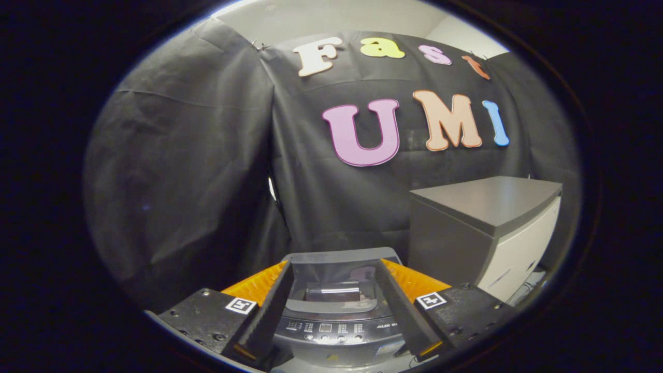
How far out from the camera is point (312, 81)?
0.581 m

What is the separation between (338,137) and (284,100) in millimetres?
314

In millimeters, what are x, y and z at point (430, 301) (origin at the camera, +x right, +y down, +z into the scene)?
(49, 66, 61)

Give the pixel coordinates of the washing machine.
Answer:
(339, 316)

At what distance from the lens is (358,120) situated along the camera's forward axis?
1.976ft

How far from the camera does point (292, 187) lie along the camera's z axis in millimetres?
601

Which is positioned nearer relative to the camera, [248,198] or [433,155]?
[248,198]

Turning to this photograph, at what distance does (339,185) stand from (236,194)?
1.276 ft

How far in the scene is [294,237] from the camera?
63.4cm

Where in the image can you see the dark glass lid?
(336, 274)

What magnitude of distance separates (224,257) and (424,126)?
0.826 meters

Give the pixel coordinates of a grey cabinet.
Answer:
[487, 228]

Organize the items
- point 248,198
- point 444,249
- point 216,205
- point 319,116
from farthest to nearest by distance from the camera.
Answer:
point 319,116 → point 248,198 → point 216,205 → point 444,249

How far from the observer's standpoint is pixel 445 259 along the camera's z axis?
8.83 inches

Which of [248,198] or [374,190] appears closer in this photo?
[248,198]

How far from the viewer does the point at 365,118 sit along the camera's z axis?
59.3 cm

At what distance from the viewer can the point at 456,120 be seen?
510mm

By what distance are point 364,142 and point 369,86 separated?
0.931ft

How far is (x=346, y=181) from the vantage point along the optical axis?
665 mm

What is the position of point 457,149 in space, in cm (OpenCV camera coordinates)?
(49.6, -20.4, 54.4)
